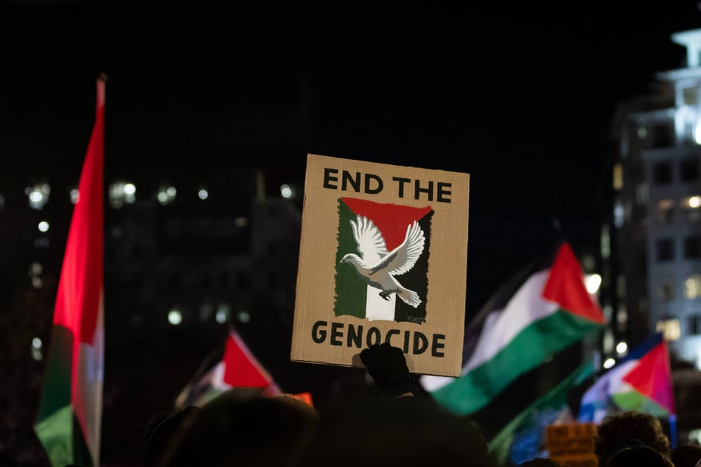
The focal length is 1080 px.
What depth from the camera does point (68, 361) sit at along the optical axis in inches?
364

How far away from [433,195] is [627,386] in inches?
389

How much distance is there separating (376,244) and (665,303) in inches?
2995

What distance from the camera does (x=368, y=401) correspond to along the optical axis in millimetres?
1761

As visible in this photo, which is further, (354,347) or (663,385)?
(663,385)

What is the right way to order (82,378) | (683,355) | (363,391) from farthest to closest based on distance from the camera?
(683,355) > (82,378) > (363,391)

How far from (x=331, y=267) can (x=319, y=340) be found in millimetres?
320

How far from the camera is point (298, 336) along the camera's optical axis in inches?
181

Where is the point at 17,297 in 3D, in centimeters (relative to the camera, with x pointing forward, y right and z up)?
(3844, -1188, -227)

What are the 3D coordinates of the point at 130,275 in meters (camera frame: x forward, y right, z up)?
(65.12, -13.27, -2.52)

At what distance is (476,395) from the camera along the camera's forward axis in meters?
14.1

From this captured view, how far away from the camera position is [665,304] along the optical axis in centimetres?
7725

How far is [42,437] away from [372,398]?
7.97 metres

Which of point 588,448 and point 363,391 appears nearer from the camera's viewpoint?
point 363,391

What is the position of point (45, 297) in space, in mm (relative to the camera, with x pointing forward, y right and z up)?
(37750, -10688, -2233)

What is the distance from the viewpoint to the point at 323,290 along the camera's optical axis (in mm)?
4629

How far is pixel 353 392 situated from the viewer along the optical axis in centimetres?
207

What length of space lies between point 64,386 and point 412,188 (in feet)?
18.1

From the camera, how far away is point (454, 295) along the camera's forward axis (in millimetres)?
4719

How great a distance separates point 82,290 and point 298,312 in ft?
17.5

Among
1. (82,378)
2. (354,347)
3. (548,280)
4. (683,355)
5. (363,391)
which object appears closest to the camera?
(363,391)

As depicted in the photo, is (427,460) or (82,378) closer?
(427,460)

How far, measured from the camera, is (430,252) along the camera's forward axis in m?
4.76
